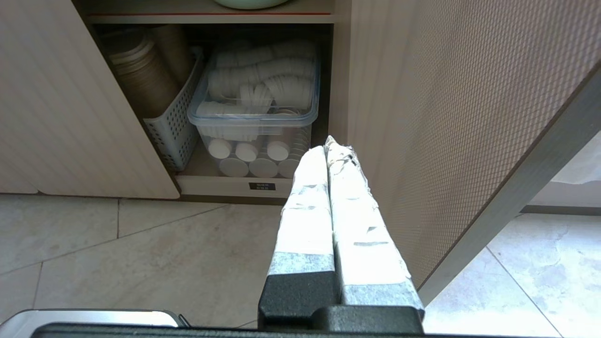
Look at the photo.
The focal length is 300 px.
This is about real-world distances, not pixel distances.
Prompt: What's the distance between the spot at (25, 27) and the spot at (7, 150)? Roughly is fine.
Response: Approx. 16 inches.

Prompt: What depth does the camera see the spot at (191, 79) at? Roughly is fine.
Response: Approx. 33 inches.

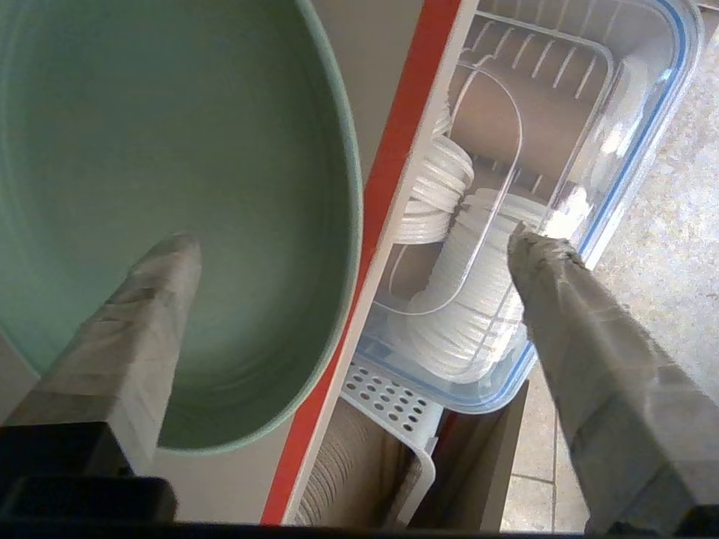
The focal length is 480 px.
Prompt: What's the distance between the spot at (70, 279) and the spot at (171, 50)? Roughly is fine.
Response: Approx. 5 inches.

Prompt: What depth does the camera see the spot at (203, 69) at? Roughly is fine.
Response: Approx. 6 inches.

